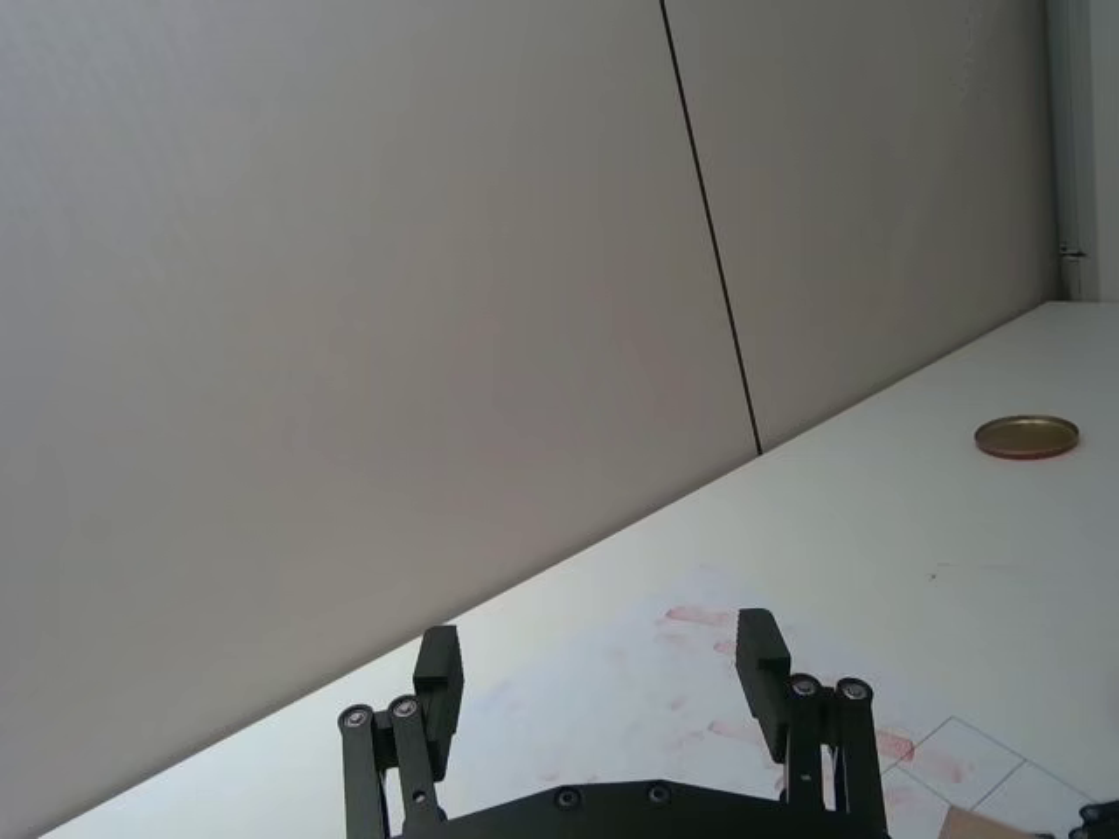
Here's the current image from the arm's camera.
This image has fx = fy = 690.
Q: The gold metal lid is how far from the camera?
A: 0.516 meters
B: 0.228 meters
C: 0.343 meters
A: A
